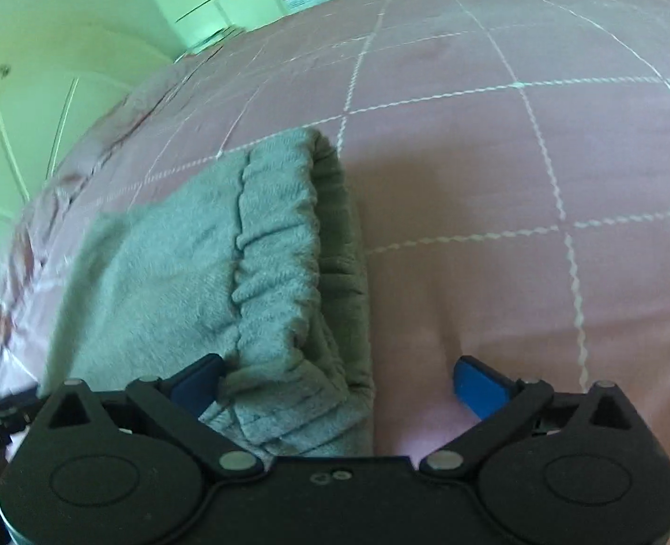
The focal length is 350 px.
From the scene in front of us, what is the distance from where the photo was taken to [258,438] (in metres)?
0.119

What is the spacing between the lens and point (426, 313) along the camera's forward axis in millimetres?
179

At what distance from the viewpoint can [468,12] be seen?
419mm

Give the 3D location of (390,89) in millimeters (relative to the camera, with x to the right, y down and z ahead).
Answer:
(56, -190, 329)

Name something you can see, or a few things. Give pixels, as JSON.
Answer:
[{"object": "gathered elastic waistband", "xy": [276, 259]}, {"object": "pants", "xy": [201, 259]}]

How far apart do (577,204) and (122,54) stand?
5.293 feet

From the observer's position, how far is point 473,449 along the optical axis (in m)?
0.060

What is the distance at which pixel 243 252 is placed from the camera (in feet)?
0.514

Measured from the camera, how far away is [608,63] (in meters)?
0.235

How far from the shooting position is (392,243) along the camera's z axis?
0.214 m

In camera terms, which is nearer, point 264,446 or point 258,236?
point 264,446

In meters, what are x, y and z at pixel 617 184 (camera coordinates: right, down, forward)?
(0.180, -0.058, 0.167)

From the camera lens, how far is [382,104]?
1.034 ft

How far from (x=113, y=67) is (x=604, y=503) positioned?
1.606 meters

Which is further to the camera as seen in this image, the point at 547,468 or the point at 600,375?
the point at 600,375

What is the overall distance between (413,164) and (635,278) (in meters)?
0.173

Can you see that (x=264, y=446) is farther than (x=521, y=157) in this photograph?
No

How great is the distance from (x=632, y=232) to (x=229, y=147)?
40.4 cm
